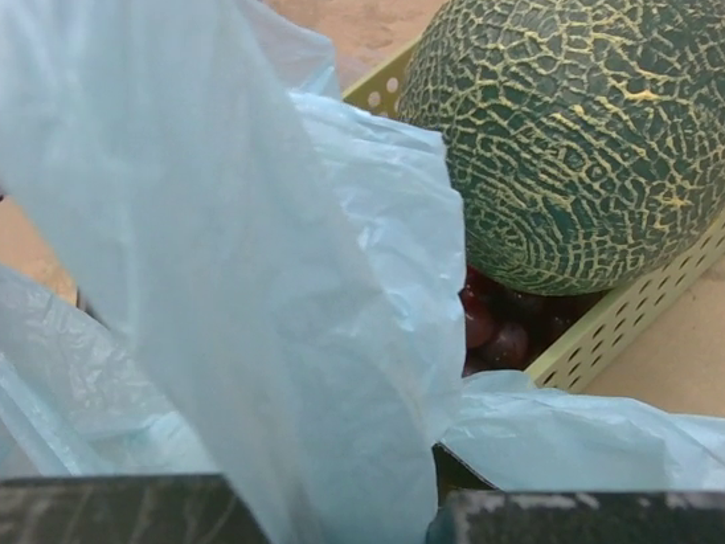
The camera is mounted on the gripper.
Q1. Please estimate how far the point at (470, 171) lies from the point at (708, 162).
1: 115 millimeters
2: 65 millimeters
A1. 2

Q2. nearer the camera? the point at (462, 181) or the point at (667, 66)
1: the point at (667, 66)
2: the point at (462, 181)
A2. 1

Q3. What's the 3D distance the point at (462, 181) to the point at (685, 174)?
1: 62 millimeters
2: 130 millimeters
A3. 1

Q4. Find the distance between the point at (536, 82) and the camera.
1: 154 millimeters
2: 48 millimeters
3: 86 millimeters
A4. 1

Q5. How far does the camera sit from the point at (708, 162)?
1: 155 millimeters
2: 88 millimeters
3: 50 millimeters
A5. 1

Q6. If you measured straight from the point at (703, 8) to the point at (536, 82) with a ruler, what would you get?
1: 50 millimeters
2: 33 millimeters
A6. 1

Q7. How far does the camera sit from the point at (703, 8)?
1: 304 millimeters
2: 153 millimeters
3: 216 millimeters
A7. 2

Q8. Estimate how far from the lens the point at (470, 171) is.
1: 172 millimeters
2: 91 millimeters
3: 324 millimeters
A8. 1

